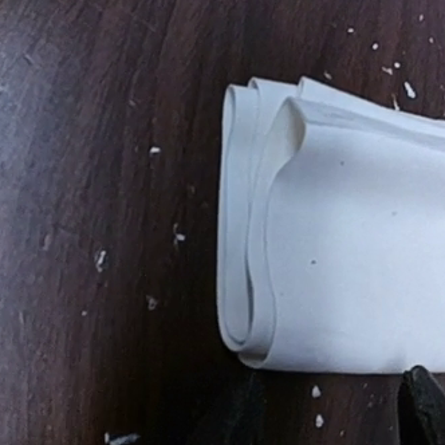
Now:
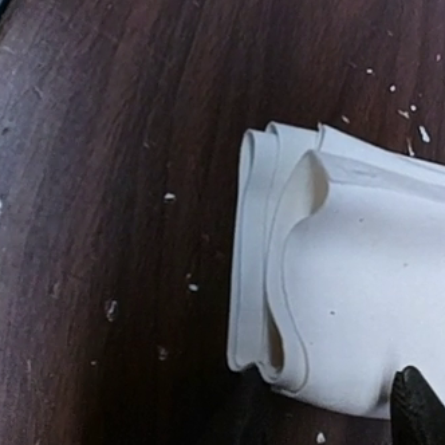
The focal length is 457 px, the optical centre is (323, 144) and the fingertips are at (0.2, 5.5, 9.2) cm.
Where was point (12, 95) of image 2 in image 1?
[4, 63]
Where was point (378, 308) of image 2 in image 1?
[367, 255]
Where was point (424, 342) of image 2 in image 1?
[415, 292]
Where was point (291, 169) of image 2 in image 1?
[272, 119]
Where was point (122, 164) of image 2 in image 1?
[109, 121]
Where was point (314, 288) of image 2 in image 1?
[300, 235]
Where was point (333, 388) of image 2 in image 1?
[315, 342]
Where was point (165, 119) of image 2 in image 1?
[149, 79]
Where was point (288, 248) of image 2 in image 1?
[272, 196]
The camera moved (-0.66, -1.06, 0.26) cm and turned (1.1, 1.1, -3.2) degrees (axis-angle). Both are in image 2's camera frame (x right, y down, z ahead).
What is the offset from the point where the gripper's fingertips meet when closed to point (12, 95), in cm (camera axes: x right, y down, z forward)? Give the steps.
In image 1: (4, 63)
Lens distortion: too large to triangulate
Depth by eye ≈ 8.2 cm
Right of the camera ≈ -6.7 cm
Down from the camera ≈ -1.0 cm
Offset = (right, down, depth) − fingertips = (-6.7, -1.0, 8.2) − (0.2, 5.5, 9.2) = (-6.9, -6.5, -1.0) cm
Would closing now pinch that exact spot? no
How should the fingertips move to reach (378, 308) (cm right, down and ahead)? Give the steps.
In image 1: (367, 255)
Lens distortion: too large to triangulate
Depth by eye ≈ 10.8 cm
Right of the camera ≈ 1.4 cm
Down from the camera ≈ 4.1 cm
Offset = (right, down, depth) − fingertips = (1.4, 4.1, 10.8) − (0.2, 5.5, 9.2) = (1.2, -1.4, 1.6) cm
Would closing now pinch that exact spot? no
